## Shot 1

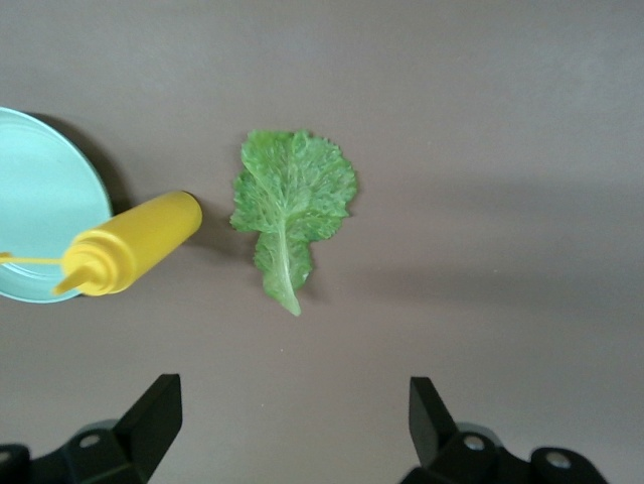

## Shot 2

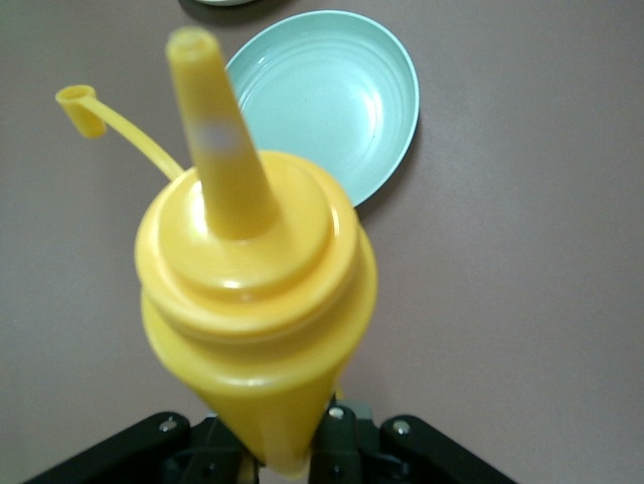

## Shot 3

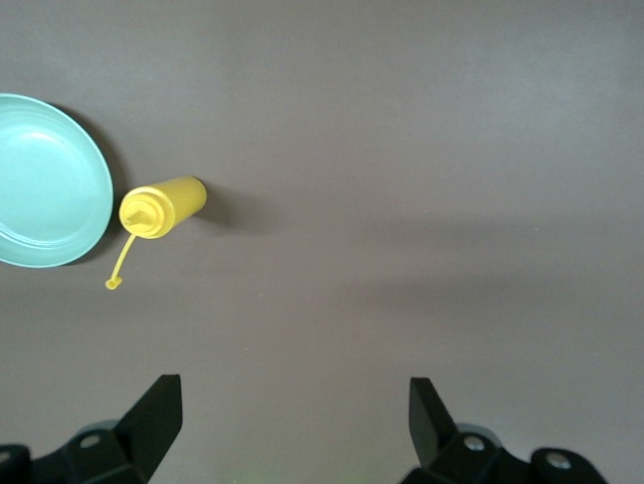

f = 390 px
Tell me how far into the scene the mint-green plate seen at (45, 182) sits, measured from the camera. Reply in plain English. About 46.3 cm.
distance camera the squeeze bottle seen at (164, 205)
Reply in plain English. It's 35.0 cm away.
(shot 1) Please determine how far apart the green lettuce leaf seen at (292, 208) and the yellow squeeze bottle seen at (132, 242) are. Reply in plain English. Around 14.3 cm.
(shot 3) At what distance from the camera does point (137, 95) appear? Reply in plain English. Looks like 44.9 cm.
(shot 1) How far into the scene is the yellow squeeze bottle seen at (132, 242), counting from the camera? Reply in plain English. 27.3 cm from the camera.
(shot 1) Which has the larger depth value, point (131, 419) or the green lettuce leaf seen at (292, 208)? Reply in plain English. The green lettuce leaf seen at (292, 208), I'd say.
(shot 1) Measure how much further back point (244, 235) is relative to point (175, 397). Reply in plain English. Looks like 25.4 cm.
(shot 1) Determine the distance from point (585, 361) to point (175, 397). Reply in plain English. It's about 43.6 cm.
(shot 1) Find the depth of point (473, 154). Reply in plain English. Maybe 35.5 cm.
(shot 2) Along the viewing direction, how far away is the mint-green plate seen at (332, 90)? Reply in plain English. It's 35.5 cm away.
